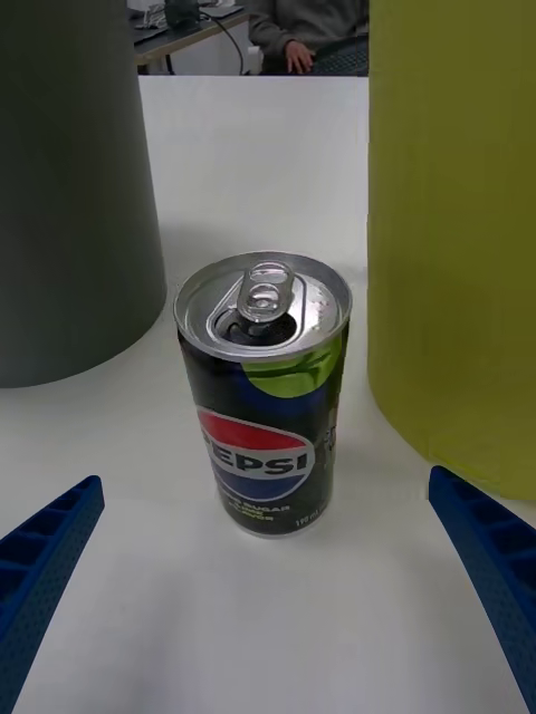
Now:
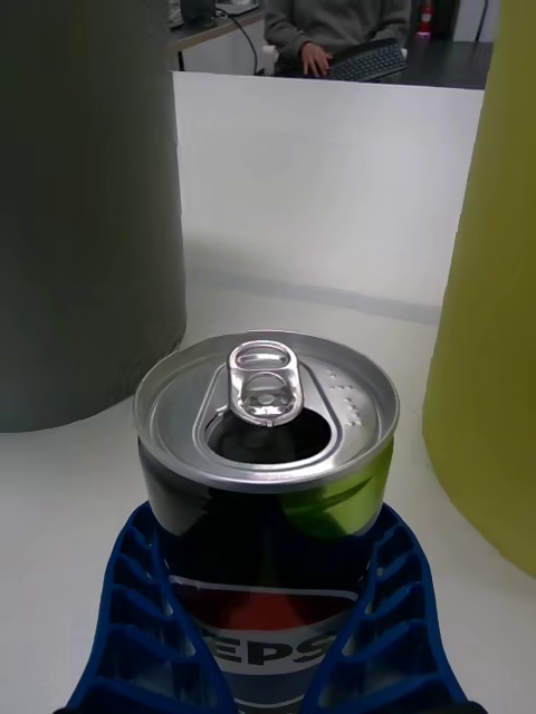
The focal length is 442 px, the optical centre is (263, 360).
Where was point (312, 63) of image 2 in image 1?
[296, 60]
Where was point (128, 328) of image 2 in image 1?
[118, 290]
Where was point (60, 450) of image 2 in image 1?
[64, 397]
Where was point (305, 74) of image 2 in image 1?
[289, 71]
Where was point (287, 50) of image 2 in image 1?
[271, 50]
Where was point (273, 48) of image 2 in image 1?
[257, 49]
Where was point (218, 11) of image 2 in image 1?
[202, 15]
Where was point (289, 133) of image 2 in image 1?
[267, 126]
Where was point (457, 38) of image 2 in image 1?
hidden
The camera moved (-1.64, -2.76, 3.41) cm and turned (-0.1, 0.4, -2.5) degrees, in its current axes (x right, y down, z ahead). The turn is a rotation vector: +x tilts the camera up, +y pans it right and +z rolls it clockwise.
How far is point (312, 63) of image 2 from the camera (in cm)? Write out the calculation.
In image 1: (296, 60)
Lens distortion: too large to triangulate
Depth by eye ≈ 149.9 cm
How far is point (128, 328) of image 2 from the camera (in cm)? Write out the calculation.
In image 1: (118, 290)
Lens distortion: small
Without the rotation = (118, 290) rotated by (0.1, -0.4, 2.5) degrees = (118, 283)
Shift in y = 283 - 328 = -45 px
Pixels from centre = 283 - 360 = -77 px
Depth = (focal length × move down - pixels from centre × move ahead) / shift = (442 × (-2.76) - (-77) × 3.41) / (-45) = (-1219.92 - (-262.57)) / (-45) = -957.35 / (-45) = 21.3 cm
